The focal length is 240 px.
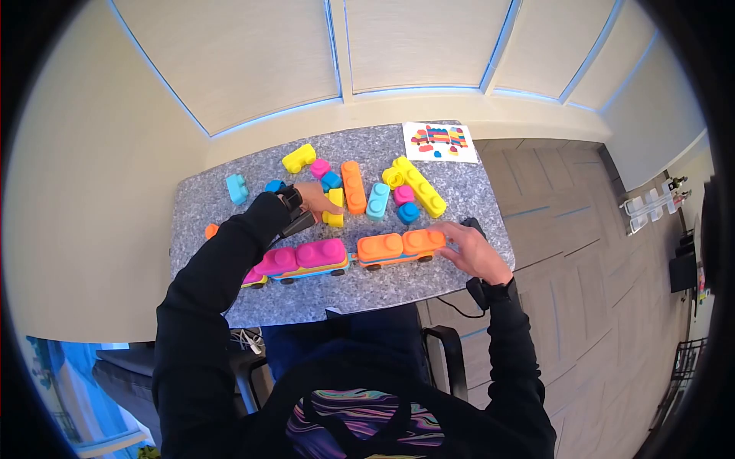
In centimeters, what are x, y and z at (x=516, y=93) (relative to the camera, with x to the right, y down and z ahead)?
(107.3, -98.8, 114.8)

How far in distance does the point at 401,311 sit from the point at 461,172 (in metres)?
0.420

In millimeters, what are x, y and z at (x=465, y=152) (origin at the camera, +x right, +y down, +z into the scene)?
(305, -244, 612)

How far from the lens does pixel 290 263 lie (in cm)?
42.8

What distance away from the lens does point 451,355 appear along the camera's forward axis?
0.474 meters

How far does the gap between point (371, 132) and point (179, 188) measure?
0.682 metres

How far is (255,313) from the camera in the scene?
0.524 metres

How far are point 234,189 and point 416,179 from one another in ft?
1.566

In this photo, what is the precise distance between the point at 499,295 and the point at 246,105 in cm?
142.3

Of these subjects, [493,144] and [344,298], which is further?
[493,144]

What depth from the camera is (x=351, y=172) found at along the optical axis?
1.856ft

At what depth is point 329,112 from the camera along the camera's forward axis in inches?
44.06

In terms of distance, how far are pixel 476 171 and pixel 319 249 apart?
49.0cm

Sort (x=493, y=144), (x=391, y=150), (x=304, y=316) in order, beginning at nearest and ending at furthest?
1. (x=304, y=316)
2. (x=391, y=150)
3. (x=493, y=144)

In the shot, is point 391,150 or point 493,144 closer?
point 391,150

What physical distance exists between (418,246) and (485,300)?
17.5cm

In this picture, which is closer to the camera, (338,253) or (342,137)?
(338,253)

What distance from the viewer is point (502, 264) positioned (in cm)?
37.3

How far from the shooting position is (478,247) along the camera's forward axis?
1.263 ft

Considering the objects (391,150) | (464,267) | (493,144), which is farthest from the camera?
(493,144)

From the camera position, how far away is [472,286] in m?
0.413

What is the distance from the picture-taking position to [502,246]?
21.41 inches

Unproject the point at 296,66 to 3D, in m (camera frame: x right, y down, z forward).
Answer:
(-0.317, -0.826, 0.896)
